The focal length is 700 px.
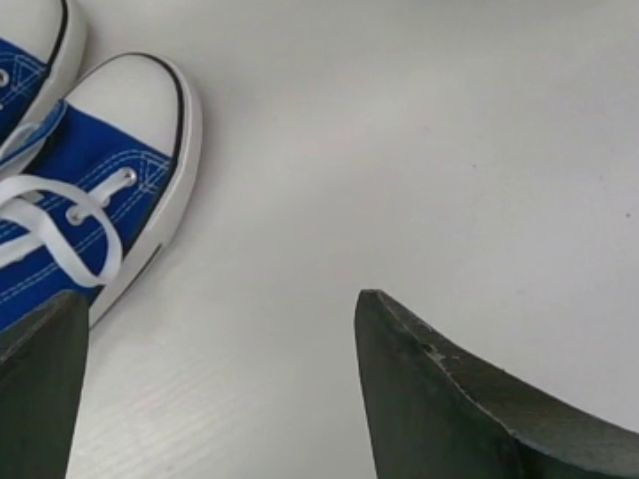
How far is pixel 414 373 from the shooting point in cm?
10.7

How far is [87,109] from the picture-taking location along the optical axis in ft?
1.13

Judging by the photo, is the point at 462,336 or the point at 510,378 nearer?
the point at 510,378

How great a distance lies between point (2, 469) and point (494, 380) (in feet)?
0.23

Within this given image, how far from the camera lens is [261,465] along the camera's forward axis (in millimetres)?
331

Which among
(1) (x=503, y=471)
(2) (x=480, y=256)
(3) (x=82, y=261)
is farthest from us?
(2) (x=480, y=256)

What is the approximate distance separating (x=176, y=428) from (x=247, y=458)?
3.7 cm

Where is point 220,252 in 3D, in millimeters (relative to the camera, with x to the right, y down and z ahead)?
(-52, 7, 366)

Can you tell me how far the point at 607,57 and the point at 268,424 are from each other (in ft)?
0.93

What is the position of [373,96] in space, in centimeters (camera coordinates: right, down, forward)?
(3.0, -8.2, 40.3)

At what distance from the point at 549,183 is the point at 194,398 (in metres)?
0.22

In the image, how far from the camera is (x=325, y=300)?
1.183ft

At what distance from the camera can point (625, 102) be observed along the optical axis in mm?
409

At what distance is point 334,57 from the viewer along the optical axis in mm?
410

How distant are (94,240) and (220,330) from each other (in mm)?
79

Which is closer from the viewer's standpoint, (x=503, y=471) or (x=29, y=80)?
(x=503, y=471)

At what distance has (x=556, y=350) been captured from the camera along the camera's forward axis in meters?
0.36

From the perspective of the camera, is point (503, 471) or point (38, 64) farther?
point (38, 64)

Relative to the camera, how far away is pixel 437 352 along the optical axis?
11.1cm

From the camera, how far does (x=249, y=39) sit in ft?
1.35

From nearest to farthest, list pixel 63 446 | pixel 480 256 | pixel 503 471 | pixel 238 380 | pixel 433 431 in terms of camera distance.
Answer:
pixel 503 471 → pixel 433 431 → pixel 63 446 → pixel 238 380 → pixel 480 256

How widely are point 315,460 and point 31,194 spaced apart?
0.18 meters

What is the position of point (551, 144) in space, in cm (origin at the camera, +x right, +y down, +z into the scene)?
(12.6, -5.3, 39.8)
